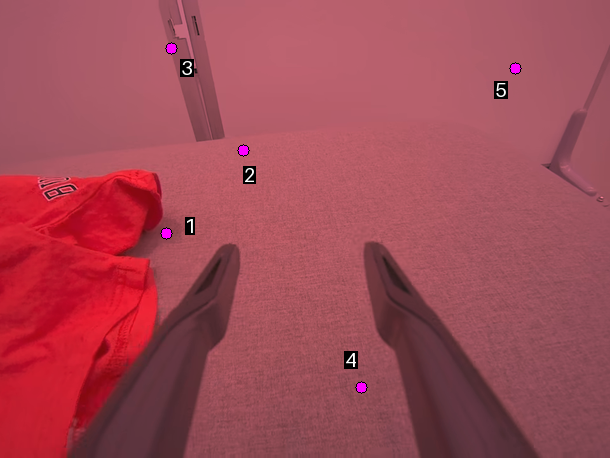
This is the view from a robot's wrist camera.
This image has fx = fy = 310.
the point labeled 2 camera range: 38.5 cm
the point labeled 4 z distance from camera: 16.9 cm
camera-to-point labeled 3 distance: 58.4 cm
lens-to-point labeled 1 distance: 25.9 cm
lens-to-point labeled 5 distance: 70.7 cm
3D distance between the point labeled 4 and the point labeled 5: 82.6 cm
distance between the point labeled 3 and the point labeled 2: 37.0 cm
